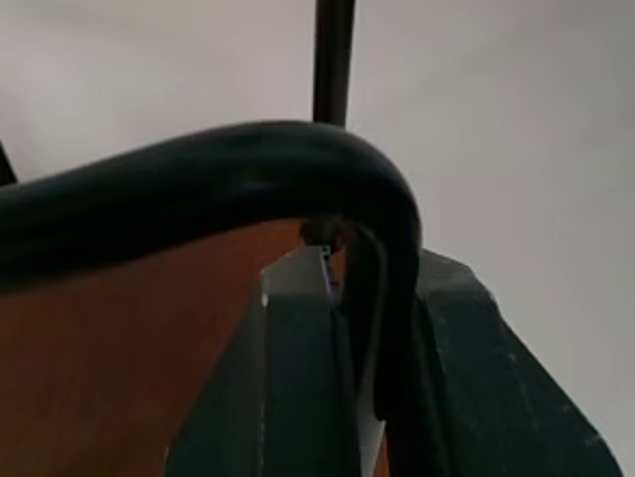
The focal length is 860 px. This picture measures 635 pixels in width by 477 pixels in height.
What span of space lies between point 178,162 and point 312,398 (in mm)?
24

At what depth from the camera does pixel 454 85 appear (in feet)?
0.852

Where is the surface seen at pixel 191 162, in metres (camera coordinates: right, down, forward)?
(-0.008, -0.005, 0.055)

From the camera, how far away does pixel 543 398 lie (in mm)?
70

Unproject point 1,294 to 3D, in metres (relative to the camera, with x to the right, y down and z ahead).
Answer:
(-0.020, 0.004, 0.053)

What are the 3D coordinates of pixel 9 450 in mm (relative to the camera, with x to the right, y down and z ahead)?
(-52, 36, 141)

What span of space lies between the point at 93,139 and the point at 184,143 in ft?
0.602

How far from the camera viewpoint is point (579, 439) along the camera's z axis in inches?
2.66

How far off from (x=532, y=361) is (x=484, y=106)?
193mm

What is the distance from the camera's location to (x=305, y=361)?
0.234 feet

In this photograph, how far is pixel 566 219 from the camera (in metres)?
0.243

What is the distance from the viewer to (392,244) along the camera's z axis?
0.066m

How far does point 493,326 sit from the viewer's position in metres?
0.077

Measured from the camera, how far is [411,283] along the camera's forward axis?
71 mm

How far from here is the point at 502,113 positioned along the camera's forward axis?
257 millimetres
